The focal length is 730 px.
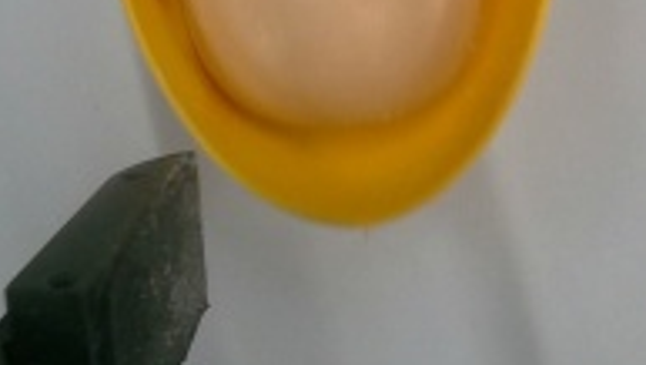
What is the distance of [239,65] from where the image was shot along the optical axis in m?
0.127

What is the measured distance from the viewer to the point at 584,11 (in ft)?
0.548

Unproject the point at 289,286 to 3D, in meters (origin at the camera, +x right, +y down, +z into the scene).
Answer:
(-0.007, 0.024, 0.168)

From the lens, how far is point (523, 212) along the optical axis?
0.165 metres

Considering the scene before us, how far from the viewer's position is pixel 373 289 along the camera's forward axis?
0.548 feet

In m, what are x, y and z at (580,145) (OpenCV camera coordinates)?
(0.060, -0.009, 0.165)

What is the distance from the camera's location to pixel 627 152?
16.4cm

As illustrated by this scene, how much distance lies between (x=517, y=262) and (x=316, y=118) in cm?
6.6

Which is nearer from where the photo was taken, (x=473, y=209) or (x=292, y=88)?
(x=292, y=88)

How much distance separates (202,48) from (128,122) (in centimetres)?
5.2

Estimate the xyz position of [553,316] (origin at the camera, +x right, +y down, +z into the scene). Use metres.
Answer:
(0.053, 0.031, 0.164)

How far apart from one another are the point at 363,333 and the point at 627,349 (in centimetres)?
6.1

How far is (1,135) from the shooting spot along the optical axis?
0.175m

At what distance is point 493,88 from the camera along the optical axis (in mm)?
124

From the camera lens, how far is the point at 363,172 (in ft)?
0.423

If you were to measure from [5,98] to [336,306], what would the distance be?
9.2cm

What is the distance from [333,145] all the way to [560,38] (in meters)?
0.071

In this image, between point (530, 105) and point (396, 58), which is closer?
point (396, 58)

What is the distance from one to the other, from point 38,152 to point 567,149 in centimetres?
12.3

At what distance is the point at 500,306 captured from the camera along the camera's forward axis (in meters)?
0.165
